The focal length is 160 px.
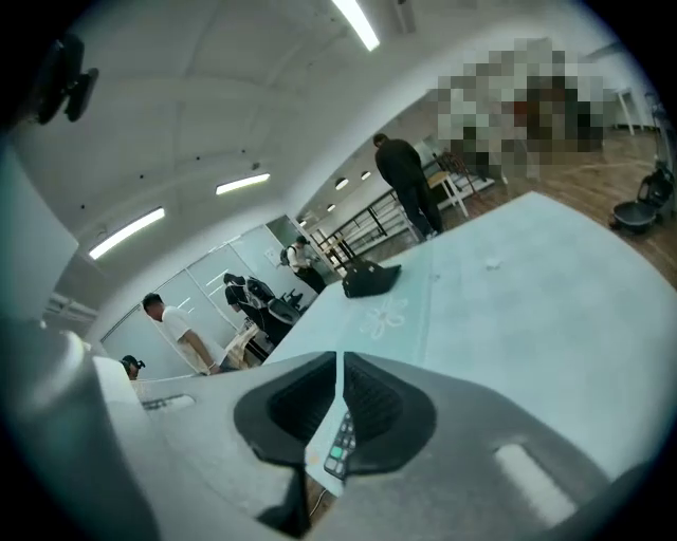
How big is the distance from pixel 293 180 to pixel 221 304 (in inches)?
145.19

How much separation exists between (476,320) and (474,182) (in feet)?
13.309

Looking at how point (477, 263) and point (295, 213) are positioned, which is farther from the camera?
point (295, 213)

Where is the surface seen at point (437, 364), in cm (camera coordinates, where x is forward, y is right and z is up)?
(24.2, 17.4, -16.8)

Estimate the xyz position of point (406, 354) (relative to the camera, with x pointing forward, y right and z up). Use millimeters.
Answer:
(305, 140, -177)

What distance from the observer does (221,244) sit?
9.923 ft

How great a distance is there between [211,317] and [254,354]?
3.970ft

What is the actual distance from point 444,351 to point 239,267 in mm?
3811

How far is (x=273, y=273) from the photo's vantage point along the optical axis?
3737mm

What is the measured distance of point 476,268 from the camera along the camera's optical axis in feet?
1.133

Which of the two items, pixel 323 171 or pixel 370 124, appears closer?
pixel 370 124

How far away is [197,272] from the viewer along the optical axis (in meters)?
2.515

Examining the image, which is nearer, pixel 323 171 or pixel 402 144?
pixel 402 144

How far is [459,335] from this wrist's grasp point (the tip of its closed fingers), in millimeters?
285

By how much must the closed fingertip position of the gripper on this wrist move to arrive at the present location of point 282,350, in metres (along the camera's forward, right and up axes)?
(0.615, -0.279, -0.338)

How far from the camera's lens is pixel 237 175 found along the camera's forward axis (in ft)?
10.240

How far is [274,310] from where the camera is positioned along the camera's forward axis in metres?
2.009

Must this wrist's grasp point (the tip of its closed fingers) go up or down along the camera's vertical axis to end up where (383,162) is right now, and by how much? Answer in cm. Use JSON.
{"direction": "up", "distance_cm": 149.2}

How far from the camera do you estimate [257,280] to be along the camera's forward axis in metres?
2.089

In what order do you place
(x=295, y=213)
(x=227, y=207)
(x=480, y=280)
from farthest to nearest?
(x=295, y=213) → (x=227, y=207) → (x=480, y=280)

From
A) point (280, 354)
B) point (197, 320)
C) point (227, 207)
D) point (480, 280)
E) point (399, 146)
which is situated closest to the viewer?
point (480, 280)

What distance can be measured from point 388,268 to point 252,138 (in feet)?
12.897

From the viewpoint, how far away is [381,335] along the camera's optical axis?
408 mm

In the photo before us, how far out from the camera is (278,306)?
2067 millimetres

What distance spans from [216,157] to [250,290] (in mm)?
2782

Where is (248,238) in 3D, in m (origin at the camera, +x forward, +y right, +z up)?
(3.539, -2.249, 0.799)

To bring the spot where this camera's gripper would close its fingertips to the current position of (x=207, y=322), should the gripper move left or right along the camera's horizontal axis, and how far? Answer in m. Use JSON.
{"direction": "left", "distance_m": 2.446}
